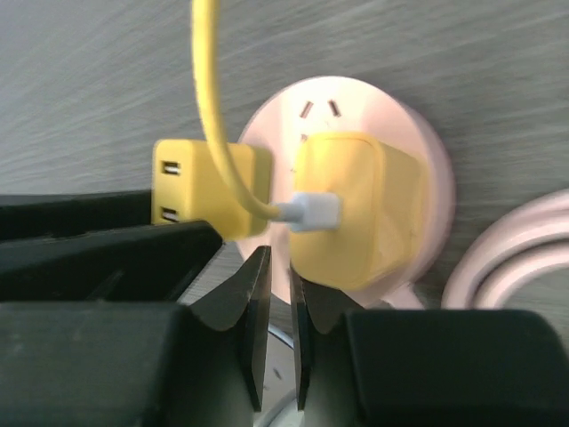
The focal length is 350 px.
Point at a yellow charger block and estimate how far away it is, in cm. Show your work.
Location: (378, 181)
Edge pixels: (352, 289), (363, 133)
Size in the image = sqrt((363 - 352)**2 + (289 - 133)**2) = 156 px
Real size ~ 4.3 cm
Depth = focal length * real size / size in the image = 350 * 4.3 / 156 = 9.6 cm
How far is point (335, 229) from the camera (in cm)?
10.3
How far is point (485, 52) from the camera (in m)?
0.132
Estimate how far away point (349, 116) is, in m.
0.132
